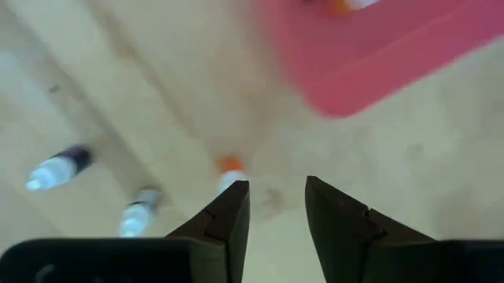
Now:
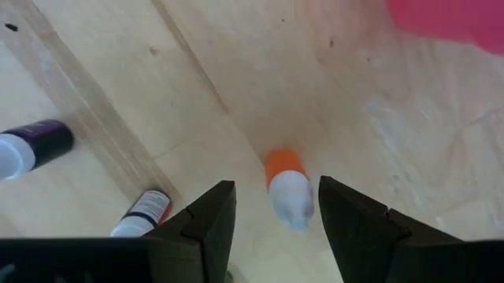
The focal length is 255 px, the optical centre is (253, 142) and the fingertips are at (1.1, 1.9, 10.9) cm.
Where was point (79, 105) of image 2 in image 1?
[96, 134]
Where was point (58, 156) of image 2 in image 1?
[84, 168]
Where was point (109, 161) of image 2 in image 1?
[116, 170]
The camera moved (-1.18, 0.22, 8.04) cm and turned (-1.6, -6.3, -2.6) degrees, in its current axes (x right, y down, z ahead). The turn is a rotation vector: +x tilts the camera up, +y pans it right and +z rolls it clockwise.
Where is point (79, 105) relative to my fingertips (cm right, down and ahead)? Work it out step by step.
Same point in image 1: (96, 134)
Lens distortion: small
With the camera's turn undone = (96, 134) rotated by (1.6, 6.3, 2.6) degrees = (133, 121)
Disparity in x = 133 - 79 = 54 px
Pixels from centre = 133 - 253 = -120 px
Depth = (focal length * move right - pixels from centre * move ahead) / disparity = (255 * (-1.18) - (-120) * 8.04) / 54 = (-300.9 - (-964.8)) / 54 = 663.9 / 54 = 12.3 cm
Right of the camera = (x - centre x) * depth / focal length = (79 - 253) * 12.3 / 255 = -8.4 cm
Down from the camera = (y - centre y) * depth / focal length = (105 - 142) * 12.3 / 255 = -1.8 cm
From the fingertips = (right, down, depth) - fingertips = (-8.4, -1.8, 12.3) - (1.1, 1.9, 10.9) = (-9.5, -3.7, 1.4) cm
Would closing now pinch that exact spot? no
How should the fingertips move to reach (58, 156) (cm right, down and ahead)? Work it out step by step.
Same point in image 1: (84, 168)
Lens distortion: small
With the camera's turn undone = (84, 168) rotated by (1.6, 6.3, 2.6) degrees = (121, 153)
Disparity in x = 121 - 58 = 63 px
Pixels from centre = 121 - 253 = -132 px
Depth = (focal length * move right - pixels from centre * move ahead) / disparity = (255 * (-1.18) - (-132) * 8.04) / 63 = (-300.9 - (-1061.28)) / 63 = 760.38 / 63 = 12.1 cm
Right of the camera = (x - centre x) * depth / focal length = (58 - 253) * 12.1 / 255 = -9.3 cm
Down from the camera = (y - centre y) * depth / focal length = (156 - 142) * 12.1 / 255 = 0.7 cm
From the fingertips = (right, down, depth) - fingertips = (-9.3, 0.7, 12.1) - (1.1, 1.9, 10.9) = (-10.4, -1.2, 1.2) cm
Would closing now pinch that exact spot? no
